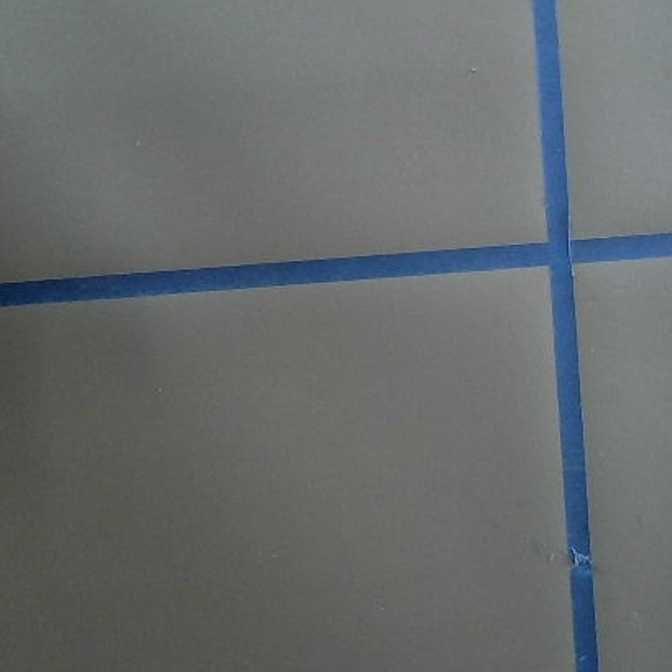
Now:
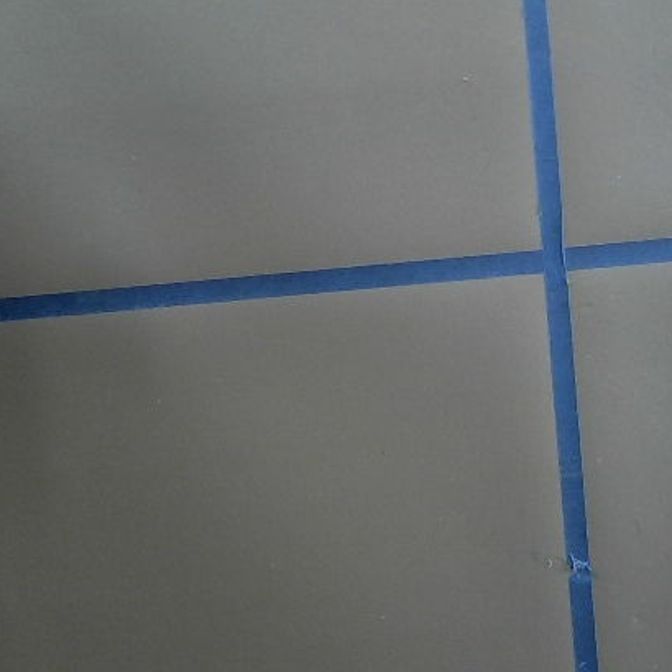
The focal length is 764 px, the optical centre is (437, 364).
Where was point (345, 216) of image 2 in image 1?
[351, 205]
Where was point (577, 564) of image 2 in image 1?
[578, 558]
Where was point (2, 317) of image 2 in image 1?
[2, 303]
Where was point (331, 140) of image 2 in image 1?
[337, 128]
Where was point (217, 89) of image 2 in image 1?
[223, 75]
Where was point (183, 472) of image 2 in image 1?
[183, 461]
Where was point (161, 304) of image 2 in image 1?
[164, 292]
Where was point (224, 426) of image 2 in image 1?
[225, 415]
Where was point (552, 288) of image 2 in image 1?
[558, 281]
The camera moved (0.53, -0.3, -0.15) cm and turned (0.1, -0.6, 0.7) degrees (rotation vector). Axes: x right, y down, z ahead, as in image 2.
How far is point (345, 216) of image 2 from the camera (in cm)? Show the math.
Same point in image 1: (351, 205)
Lens distortion: small
Without the rotation = (351, 205) rotated by (-0.1, 0.6, -0.7) degrees = (357, 208)
Parallax in x = 357 - 345 = 12 px
Pixels from centre = 357 - 437 = -80 px
Depth = (focal length * move right - pixels from centre * move ahead) / parallax = (764 * 0.53 - (-80) * (-0.15)) / 12 = (404.92 - 12) / 12 = 392.92 / 12 = 32.7 cm
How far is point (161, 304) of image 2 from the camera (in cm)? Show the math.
Same point in image 1: (164, 292)
Lens distortion: small
Without the rotation = (164, 292) rotated by (-0.1, 0.6, -0.7) degrees = (172, 297)
Parallax in x = 172 - 161 = 11 px
Pixels from centre = 172 - 437 = -265 px
Depth = (focal length * move right - pixels from centre * move ahead) / parallax = (764 * 0.53 - (-265) * (-0.15)) / 11 = (404.92 - 39.75) / 11 = 365.17 / 11 = 33.2 cm
